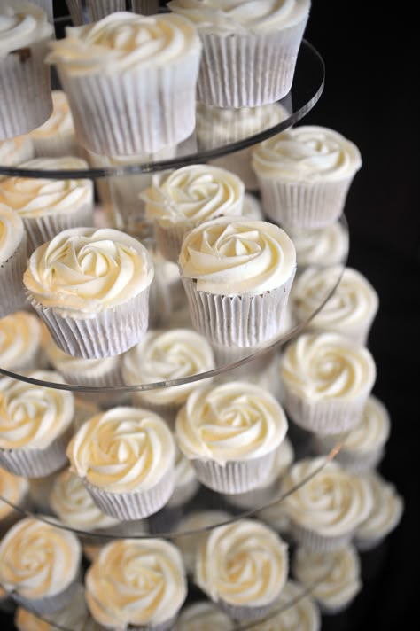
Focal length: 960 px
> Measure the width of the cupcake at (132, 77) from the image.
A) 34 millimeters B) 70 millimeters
B)
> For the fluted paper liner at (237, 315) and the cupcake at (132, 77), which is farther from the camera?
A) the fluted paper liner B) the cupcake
A)
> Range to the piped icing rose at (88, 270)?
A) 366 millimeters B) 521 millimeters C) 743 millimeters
B)
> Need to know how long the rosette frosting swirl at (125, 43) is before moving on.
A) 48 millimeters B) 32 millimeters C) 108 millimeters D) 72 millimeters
D)
